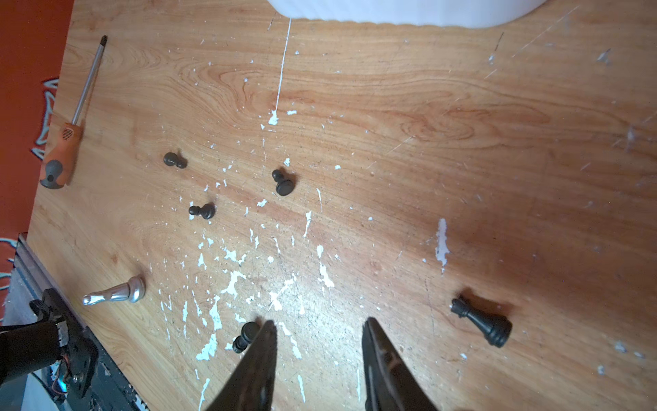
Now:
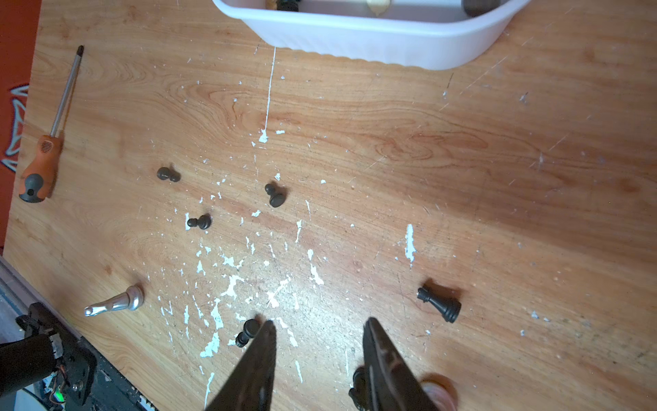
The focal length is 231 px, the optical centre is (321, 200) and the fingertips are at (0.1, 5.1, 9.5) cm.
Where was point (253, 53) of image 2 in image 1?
[267, 29]
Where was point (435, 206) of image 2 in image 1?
[476, 196]
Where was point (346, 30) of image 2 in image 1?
out of view
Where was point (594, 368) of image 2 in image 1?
out of view
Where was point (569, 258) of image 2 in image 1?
out of view
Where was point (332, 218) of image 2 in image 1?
[346, 209]
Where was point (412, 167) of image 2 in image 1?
[447, 149]
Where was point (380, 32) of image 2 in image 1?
out of view
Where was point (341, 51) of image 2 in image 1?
[365, 15]
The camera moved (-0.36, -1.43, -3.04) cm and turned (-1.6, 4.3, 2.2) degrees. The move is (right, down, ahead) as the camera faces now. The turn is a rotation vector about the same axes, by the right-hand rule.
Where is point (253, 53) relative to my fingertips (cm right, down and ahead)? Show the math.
Same point in image 1: (267, 29)
Lens distortion: small
With the camera's turn undone = (267, 29) rotated by (1.6, -4.3, -2.2) degrees = (240, 17)
Shift in y = 17 - 53 = -36 px
Pixels from centre = 17 - 200 = -183 px
Depth = (focal length * move down - pixels from centre * move ahead) / shift = (231 * (-1.43) - (-183) * (-3.04)) / (-36) = (-330.33 - 556.32) / (-36) = -886.65 / (-36) = 24.6 cm
Right of the camera ~ -7.2 cm
Down from the camera ~ -14.6 cm
Offset = (right, down, depth) - fingertips = (-7.2, -14.6, 24.6) - (0.1, 5.1, 9.5) = (-7.3, -19.7, 15.1) cm
Between the fingers? no
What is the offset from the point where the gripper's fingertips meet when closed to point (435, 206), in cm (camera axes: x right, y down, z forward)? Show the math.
Same point in image 1: (476, 196)
Lens distortion: small
With the camera's turn undone = (476, 196) rotated by (1.6, -4.3, -2.2) degrees = (452, 185)
Shift in y = 185 - 206 = -21 px
Pixels from centre = 185 - 200 = -15 px
Depth = (focal length * move down - pixels from centre * move ahead) / shift = (231 * (-1.43) - (-15) * (-3.04)) / (-21) = (-330.33 - 45.6) / (-21) = -375.93 / (-21) = 17.9 cm
Right of the camera = (x - centre x) * depth / focal length = (435 - 321) * 17.9 / 231 = 8.8 cm
Down from the camera = (y - centre y) * depth / focal length = (206 - 200) * 17.9 / 231 = 0.5 cm
Offset = (right, down, depth) - fingertips = (8.8, 0.5, 17.9) - (0.1, 5.1, 9.5) = (8.7, -4.6, 8.4) cm
Between the fingers? no
